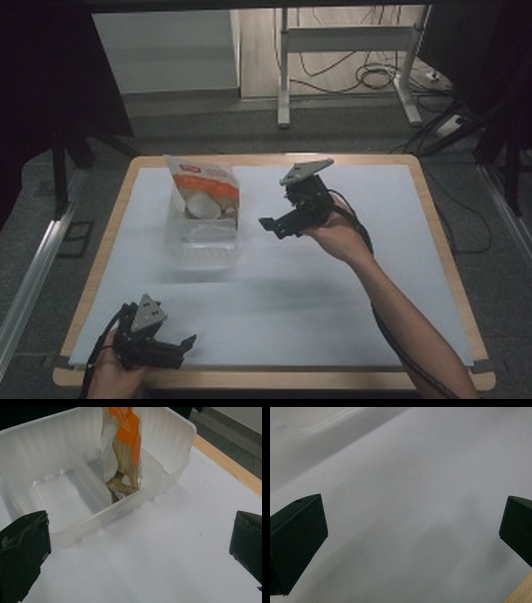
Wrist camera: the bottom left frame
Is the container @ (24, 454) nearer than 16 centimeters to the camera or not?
Nope
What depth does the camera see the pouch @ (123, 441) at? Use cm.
20.5
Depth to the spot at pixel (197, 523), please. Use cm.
27.4
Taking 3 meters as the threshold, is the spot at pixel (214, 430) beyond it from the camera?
Nope
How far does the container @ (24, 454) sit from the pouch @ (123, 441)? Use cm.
14.9
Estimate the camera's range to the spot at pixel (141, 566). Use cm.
23.2
